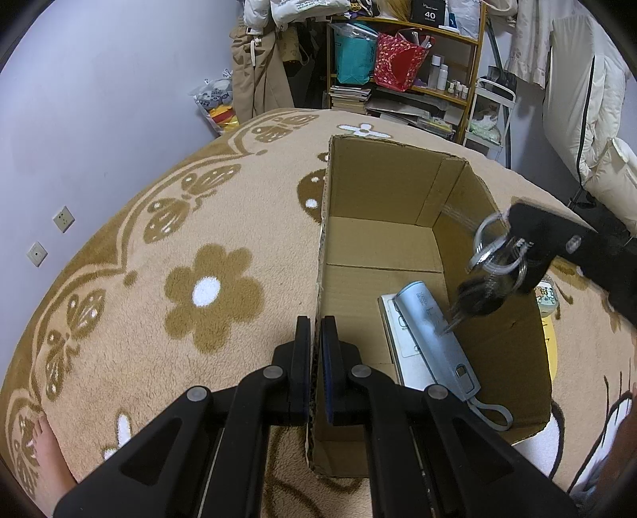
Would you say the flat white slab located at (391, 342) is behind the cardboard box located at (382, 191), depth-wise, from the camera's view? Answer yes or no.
no
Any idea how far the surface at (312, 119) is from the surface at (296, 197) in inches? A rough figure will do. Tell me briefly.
12 inches
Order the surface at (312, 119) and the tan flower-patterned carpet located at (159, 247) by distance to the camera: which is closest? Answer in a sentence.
It's the tan flower-patterned carpet located at (159, 247).
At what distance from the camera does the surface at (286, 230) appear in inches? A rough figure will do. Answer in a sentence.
I'd estimate 11 inches.
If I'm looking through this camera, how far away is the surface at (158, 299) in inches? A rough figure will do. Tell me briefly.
Depth: 9 inches.
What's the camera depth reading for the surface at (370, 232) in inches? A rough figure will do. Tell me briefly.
Approximately 11 inches.
